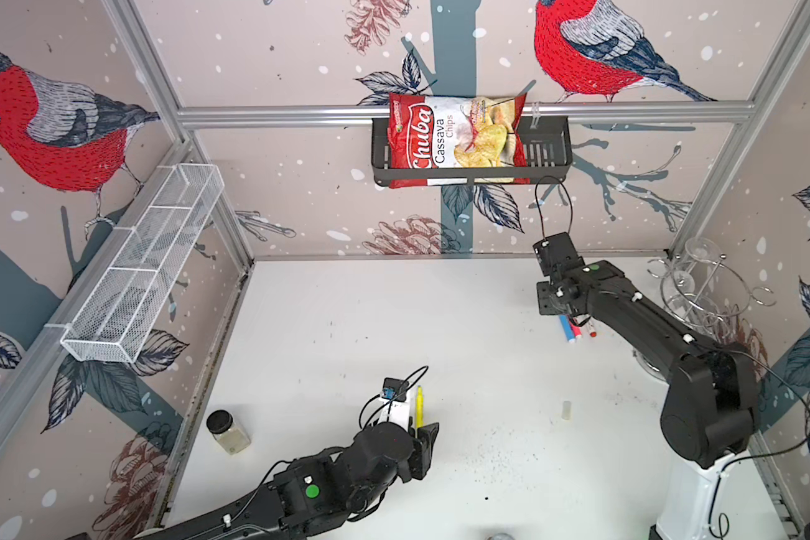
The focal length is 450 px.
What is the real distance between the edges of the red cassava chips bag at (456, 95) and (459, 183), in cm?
16.5
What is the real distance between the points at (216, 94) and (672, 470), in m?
1.05
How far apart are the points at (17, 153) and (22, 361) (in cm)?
28.4
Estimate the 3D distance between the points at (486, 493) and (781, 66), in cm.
98.2
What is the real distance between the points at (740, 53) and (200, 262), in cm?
123.6
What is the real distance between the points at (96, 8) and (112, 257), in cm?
43.1
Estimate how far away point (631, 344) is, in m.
0.60
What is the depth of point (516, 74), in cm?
91.6
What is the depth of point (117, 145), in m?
0.81
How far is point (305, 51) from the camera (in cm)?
88.1
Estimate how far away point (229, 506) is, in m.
0.51
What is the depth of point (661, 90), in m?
0.93
